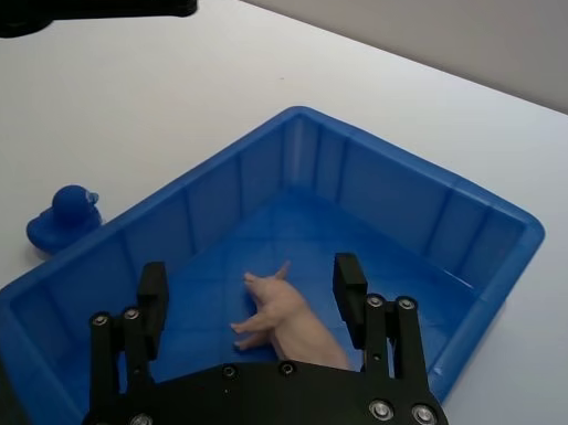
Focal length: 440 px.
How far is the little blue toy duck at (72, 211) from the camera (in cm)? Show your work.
Real span: about 5.6 cm
Endpoints: (30, 240), (97, 195)
Apparent span = sqrt((97 - 30)^2 + (240 - 195)^2) = 81 px
Distance = focal length * real span / apparent span = 440 * 5.6 / 81 = 30.4 cm
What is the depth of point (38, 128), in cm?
44.5
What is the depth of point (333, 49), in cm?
54.9
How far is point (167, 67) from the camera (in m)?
0.53
